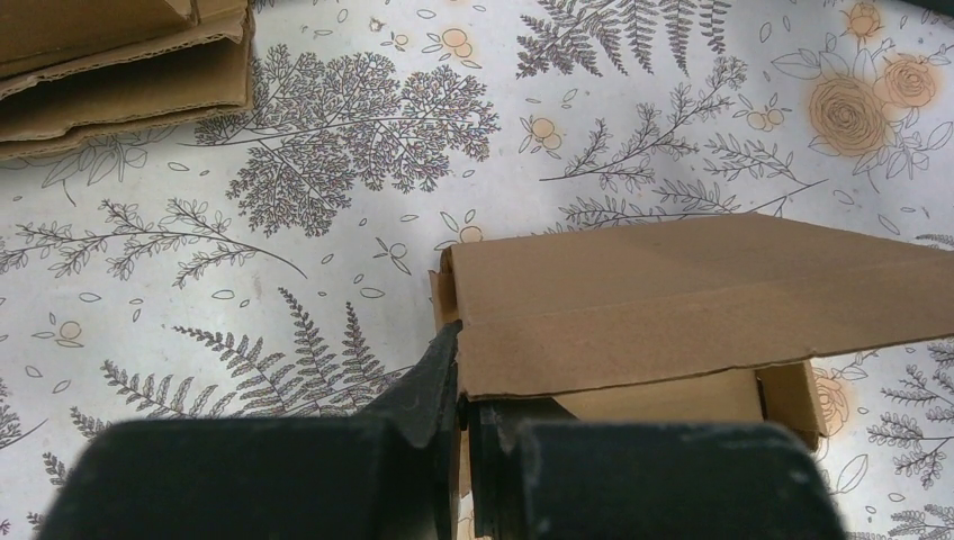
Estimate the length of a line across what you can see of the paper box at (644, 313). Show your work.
Physical size ≈ 14.5 cm
Endpoints: (432, 286), (891, 345)
Size in the image = √((891 − 432)² + (345 − 286)²) = 463 px
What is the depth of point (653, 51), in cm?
23.3
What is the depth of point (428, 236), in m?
0.21
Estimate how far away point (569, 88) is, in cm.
22.6
